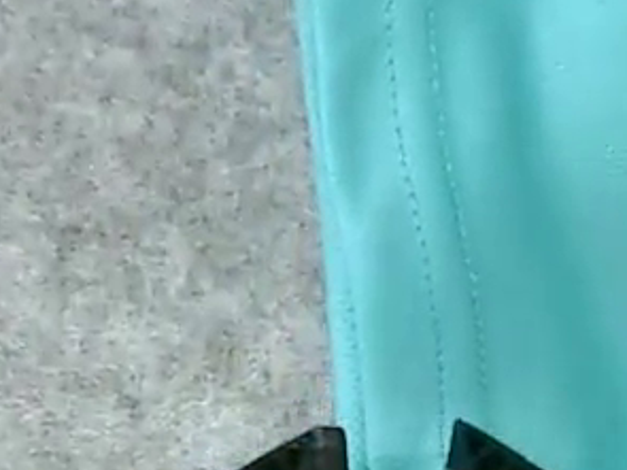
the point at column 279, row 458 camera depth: 122 millimetres.
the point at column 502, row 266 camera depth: 150 millimetres.
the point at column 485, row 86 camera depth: 149 millimetres.
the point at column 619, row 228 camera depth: 152 millimetres.
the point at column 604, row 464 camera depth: 151 millimetres.
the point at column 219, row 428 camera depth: 169 millimetres.
